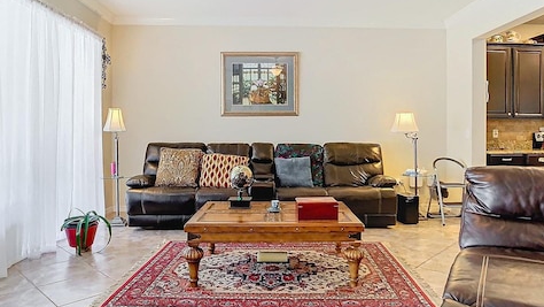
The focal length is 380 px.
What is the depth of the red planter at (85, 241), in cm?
349.0
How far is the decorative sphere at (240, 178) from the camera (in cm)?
314.5
